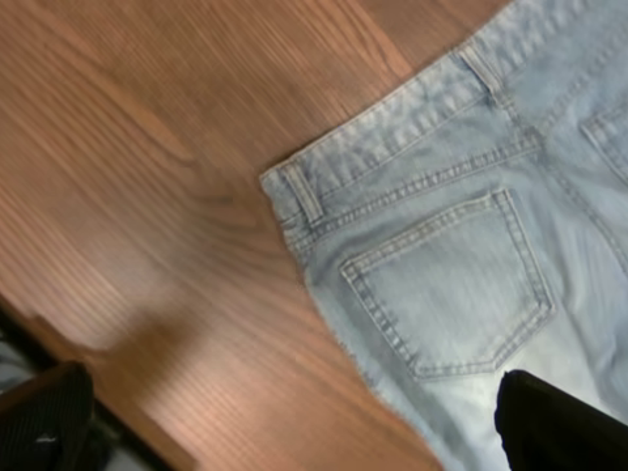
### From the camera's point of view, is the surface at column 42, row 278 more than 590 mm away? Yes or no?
no

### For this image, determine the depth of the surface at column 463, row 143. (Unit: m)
about 0.318 m

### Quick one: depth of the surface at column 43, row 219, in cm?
about 32.0 cm

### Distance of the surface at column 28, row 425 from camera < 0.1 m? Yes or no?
yes

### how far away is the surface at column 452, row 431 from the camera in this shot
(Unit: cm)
about 35.7 cm

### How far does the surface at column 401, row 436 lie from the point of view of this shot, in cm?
about 35.8 cm

